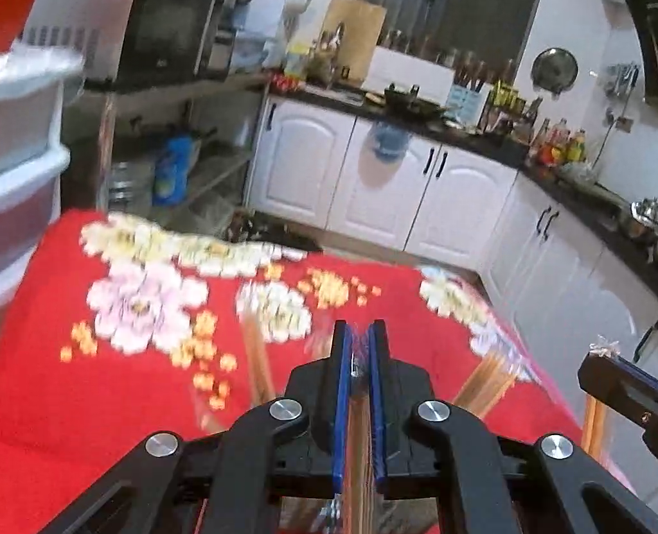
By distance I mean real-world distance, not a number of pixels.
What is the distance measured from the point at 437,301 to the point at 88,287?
0.559 metres

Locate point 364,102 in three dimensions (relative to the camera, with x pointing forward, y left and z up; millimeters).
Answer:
(1776, -161, 785)

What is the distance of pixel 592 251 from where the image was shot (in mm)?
1062

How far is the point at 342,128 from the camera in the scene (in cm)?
170.7

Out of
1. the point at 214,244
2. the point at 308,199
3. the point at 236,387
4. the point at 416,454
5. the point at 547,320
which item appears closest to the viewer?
the point at 416,454

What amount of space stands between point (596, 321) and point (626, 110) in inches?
55.34

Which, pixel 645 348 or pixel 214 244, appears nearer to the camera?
pixel 214 244

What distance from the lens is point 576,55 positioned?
1804 mm

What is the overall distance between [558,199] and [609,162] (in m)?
0.753

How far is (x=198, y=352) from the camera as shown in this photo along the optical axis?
451mm

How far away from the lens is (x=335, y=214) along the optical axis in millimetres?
1928

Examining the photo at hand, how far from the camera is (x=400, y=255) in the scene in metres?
2.001

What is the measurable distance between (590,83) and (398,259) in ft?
5.398

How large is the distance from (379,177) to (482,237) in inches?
24.03

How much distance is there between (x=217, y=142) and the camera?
1.709 meters

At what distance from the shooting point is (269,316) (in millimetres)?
528

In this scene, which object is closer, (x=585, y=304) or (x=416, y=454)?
(x=416, y=454)

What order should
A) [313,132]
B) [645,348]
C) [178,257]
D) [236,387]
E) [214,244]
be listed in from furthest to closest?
[313,132] > [645,348] > [214,244] > [178,257] > [236,387]

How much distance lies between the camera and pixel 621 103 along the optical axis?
1600mm

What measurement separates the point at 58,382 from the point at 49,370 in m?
0.021

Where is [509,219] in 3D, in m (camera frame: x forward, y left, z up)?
(1.726, -0.852, 0.219)

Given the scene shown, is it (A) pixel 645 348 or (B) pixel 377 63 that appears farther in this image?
(B) pixel 377 63

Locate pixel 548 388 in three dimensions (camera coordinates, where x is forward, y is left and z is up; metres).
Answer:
(0.536, -0.341, -0.199)
